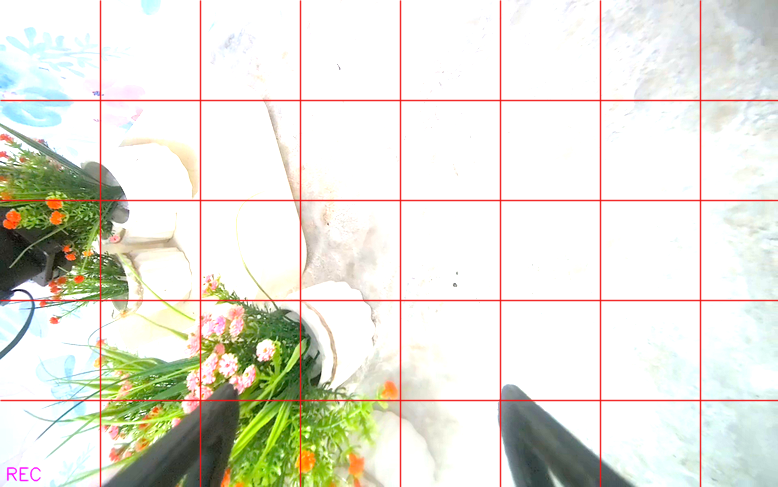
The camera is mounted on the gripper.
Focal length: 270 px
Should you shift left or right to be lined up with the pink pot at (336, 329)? left
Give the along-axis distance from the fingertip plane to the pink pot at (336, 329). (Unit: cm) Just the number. 12.5
